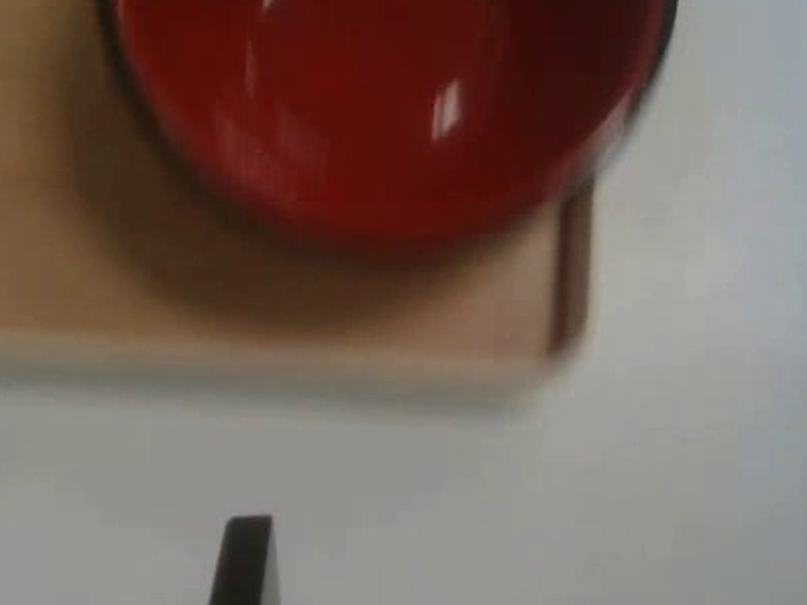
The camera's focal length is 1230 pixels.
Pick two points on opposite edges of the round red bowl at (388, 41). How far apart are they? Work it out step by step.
Actual size ≈ 14.9 cm
Opposite edges: (117, 47), (663, 47)
Apparent size = 663 - 117 = 546 px
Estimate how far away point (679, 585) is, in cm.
38.0
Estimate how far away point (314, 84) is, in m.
0.389
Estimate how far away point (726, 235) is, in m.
0.395
